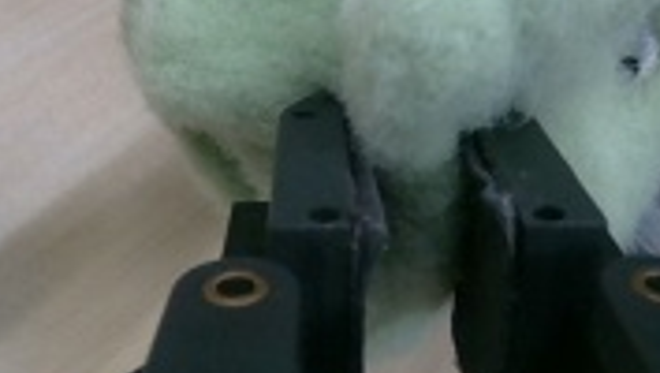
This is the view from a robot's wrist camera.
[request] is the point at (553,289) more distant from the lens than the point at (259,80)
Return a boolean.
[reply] False
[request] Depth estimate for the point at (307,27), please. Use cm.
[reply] The camera sees the point at (307,27) at a depth of 9.7cm.
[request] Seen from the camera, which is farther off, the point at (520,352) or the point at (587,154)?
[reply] Comparing how far the point at (520,352) and the point at (587,154) are from the camera, the farther is the point at (587,154).
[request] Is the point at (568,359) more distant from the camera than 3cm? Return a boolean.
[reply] True
